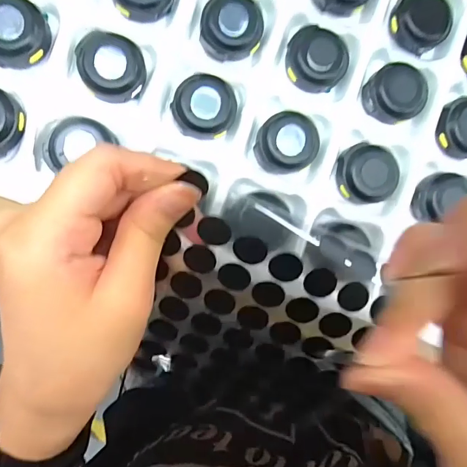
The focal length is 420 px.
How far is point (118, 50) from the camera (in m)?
0.183
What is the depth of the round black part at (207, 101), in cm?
19.3
